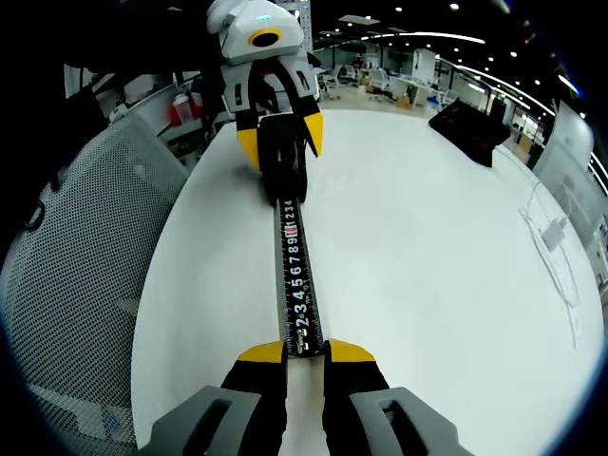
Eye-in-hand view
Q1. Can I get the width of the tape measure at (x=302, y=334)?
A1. 2.5 centimeters

